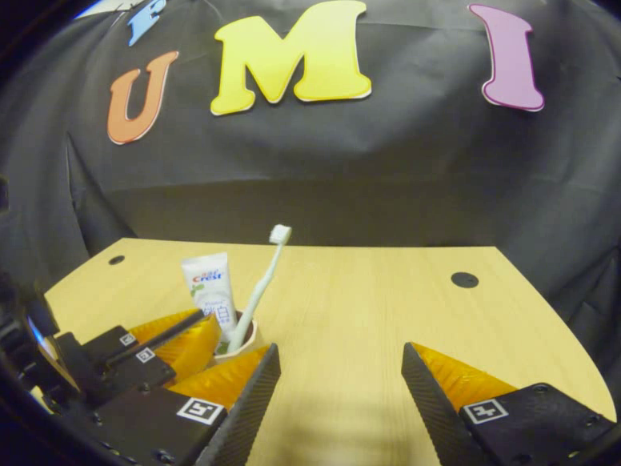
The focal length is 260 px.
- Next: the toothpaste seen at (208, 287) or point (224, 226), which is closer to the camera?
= toothpaste seen at (208, 287)
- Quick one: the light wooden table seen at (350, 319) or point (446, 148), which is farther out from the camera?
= point (446, 148)
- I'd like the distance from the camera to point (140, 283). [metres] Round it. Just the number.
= 0.45
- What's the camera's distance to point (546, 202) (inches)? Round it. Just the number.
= 15
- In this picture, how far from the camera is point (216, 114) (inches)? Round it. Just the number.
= 20
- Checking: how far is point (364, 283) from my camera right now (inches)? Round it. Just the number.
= 17
